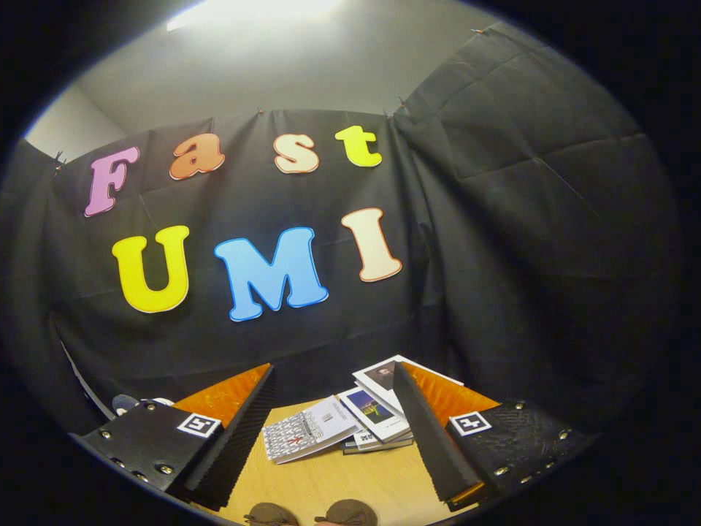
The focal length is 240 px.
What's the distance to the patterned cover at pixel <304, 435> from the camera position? Approximately 39.8 cm.
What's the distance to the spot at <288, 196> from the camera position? Approximately 78.4 cm.
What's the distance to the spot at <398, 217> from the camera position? Approximately 85.4 cm.
